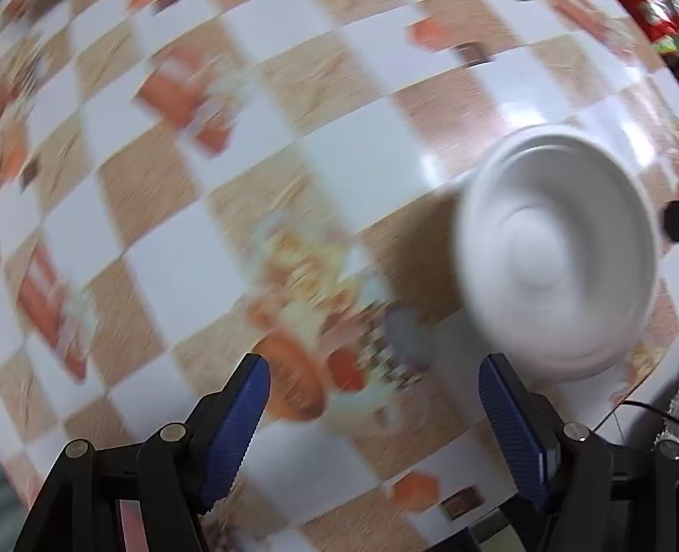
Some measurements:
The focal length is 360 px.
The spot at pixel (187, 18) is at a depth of 0.199 m.
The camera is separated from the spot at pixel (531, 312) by 0.175 m.
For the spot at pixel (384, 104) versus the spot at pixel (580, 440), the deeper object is the spot at pixel (384, 104).
